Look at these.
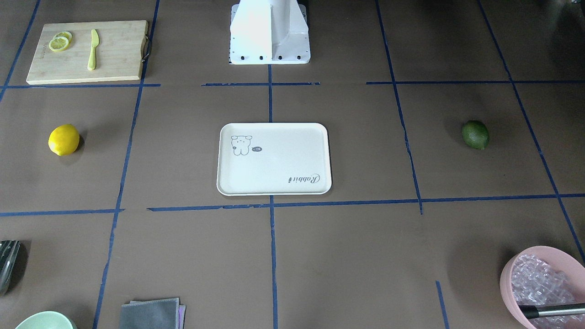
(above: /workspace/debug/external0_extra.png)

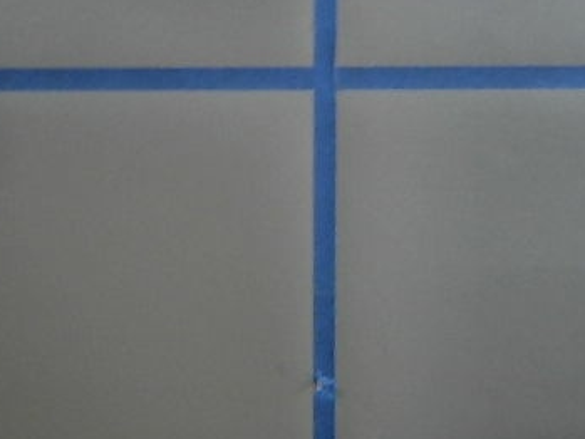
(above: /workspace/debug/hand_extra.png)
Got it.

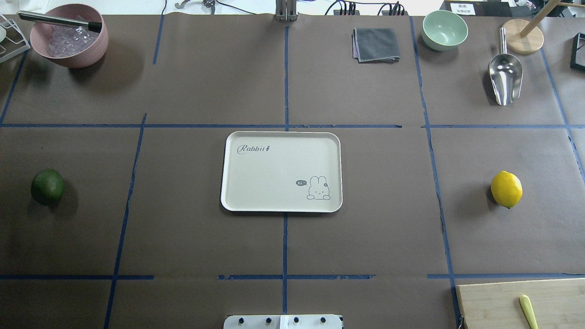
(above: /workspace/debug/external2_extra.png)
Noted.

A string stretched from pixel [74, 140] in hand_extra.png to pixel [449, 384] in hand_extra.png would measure 20 cm.
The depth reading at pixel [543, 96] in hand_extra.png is 33 cm.
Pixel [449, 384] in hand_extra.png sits 35 cm from the camera.
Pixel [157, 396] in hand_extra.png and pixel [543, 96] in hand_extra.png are 21 cm apart.
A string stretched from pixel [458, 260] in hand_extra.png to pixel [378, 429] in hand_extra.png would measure 8 cm.
